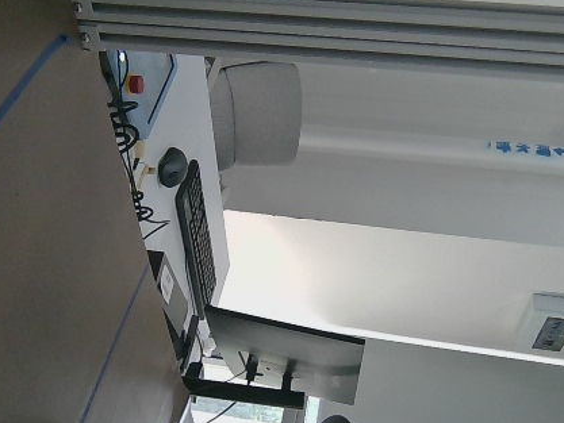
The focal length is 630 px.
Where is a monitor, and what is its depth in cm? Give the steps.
Location: (287, 357)
Opposite edges: (215, 342), (359, 373)
Apparent size = sqrt((359 - 215)^2 + (373 - 342)^2) = 147 px
Real size ≈ 31.3 cm
Depth = focal length * real size / apparent size = 630 * 31.3 / 147 = 134.1 cm
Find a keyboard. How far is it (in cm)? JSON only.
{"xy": [190, 197], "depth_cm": 143.8}
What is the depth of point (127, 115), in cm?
101.6
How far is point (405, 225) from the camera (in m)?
2.513
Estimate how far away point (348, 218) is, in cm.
255.0
